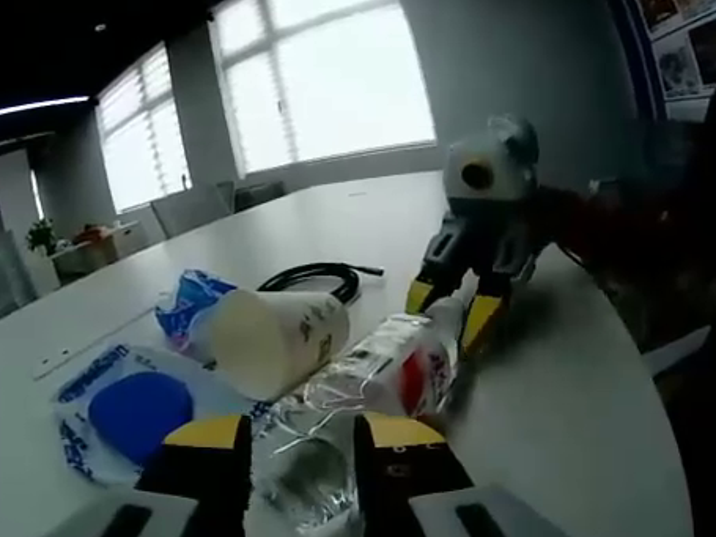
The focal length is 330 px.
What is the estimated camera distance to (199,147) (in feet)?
9.610

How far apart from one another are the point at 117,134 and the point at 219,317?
486.3cm

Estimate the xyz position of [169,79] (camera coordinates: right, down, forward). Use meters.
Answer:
(-2.015, -2.108, 2.810)

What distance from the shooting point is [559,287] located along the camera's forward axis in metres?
0.306

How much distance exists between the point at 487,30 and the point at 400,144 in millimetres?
1088

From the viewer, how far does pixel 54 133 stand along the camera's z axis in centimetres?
370.3

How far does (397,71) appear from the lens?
2.096 metres

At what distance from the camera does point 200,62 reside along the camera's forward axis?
8.387ft

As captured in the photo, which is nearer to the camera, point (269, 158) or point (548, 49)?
point (548, 49)

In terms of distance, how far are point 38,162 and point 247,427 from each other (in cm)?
735.1

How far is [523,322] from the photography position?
0.865 feet

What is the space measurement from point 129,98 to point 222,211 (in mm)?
3064

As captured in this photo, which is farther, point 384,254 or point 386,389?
point 384,254

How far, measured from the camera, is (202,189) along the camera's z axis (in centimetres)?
172.8

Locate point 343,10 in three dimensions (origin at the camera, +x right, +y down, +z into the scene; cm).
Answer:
(-3.2, -199.8, 202.4)

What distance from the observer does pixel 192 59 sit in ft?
8.436

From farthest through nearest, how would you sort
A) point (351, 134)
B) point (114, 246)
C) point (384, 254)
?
point (114, 246), point (351, 134), point (384, 254)

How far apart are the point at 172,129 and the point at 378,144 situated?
2.357 m

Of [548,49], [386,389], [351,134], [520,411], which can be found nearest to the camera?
[386,389]

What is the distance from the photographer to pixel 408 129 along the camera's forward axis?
7.367ft

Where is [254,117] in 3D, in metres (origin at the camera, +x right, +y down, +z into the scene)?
(-0.896, -1.354, 2.654)

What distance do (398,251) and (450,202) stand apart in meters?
0.223
